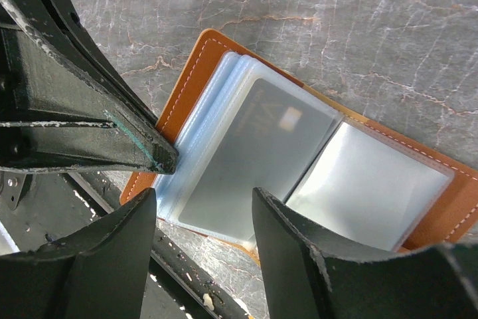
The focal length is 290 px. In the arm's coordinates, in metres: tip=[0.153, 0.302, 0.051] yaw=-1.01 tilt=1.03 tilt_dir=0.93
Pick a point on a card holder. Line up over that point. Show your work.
Card holder: at (457, 209)
Going straight down, the gripper lands at: (204, 193)
Offset right in the picture ~ 0.107 m
Offset up in the picture ~ -0.006 m
Picture right, in the arm's axes = (cos(yaw), sin(yaw)) = (cos(-1.01), sin(-1.01)) = (0.532, -0.847)
Picture up, in the arm's axes = (-sin(yaw), cos(yaw)) = (0.847, 0.532)
Move = offset right * picture right + offset up * picture up = 0.107 * (0.532, -0.847) + (-0.006) * (0.847, 0.532) = (0.052, -0.094) m
New position = tip + move = (0.153, 0.302) + (0.052, -0.094) = (0.205, 0.208) m
Distance to move = sqrt(0.052**2 + (-0.094)**2) = 0.107 m
Lined up to begin with (within 0.02 m)? 0.107 >= 0.02, so no
